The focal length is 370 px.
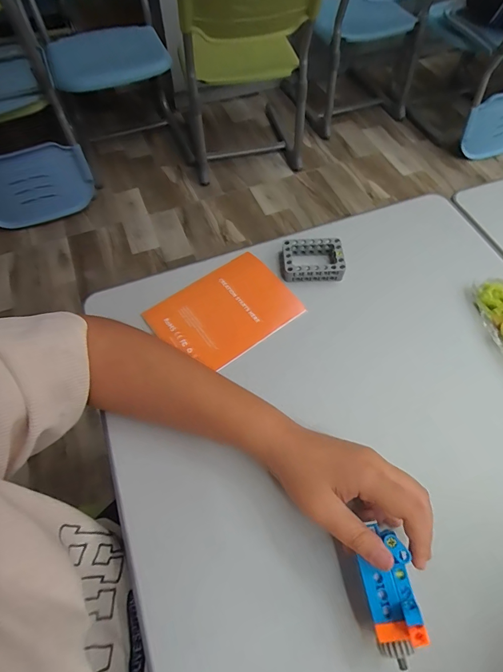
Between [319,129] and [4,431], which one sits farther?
[319,129]

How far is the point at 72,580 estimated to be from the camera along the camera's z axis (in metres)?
0.270

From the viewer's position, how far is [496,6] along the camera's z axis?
1121 millimetres

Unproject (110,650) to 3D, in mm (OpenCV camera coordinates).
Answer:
(-118, 264, 313)

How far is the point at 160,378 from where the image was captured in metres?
0.327

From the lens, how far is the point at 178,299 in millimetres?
432

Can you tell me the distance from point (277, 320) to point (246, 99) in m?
1.534

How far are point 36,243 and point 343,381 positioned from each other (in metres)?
1.217

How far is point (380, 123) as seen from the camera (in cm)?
146.7

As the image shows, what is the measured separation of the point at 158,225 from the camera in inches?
51.48

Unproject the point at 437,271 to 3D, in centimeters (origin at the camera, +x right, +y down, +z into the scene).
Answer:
(21.5, -7.5, 43.2)

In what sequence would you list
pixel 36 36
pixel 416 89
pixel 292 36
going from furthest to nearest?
pixel 416 89 → pixel 36 36 → pixel 292 36

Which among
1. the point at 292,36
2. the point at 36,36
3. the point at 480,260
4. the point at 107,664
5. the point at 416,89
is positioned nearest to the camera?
the point at 107,664

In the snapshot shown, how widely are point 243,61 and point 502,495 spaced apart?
122.8cm

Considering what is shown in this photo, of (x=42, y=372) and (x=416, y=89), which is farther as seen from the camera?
(x=416, y=89)

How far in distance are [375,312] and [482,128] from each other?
1305 mm

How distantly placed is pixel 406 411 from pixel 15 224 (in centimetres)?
140.4

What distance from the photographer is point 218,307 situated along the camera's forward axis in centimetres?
41.9

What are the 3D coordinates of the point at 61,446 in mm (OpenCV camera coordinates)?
(-488, 282, 957)

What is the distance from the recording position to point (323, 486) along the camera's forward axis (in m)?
0.274

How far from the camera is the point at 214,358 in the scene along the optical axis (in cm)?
39.5

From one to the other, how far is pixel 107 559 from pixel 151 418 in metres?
0.132

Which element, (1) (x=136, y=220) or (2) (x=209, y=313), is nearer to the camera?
(2) (x=209, y=313)
